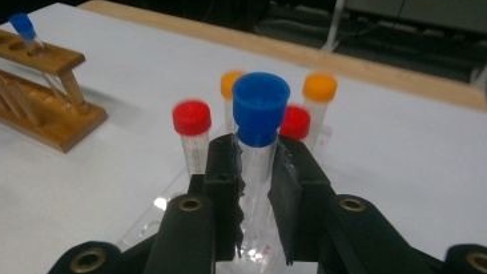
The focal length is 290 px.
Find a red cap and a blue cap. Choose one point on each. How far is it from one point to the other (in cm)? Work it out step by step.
Red cap: pixel (192, 112), depth ≈ 15.6 cm
Blue cap: pixel (262, 92), depth ≈ 6.8 cm
Difference in the image plane ≈ 2.7 cm
Depth difference = 15.6 − 6.8 = 8.8 cm
Distance = √(difference in the image plane² + depth difference²) = √(2.7² + 8.8²) = 9.2 cm
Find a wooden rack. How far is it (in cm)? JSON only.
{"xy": [48, 112], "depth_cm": 33.7}
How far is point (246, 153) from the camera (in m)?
0.08
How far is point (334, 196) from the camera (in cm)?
7.4
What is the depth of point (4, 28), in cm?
53.2
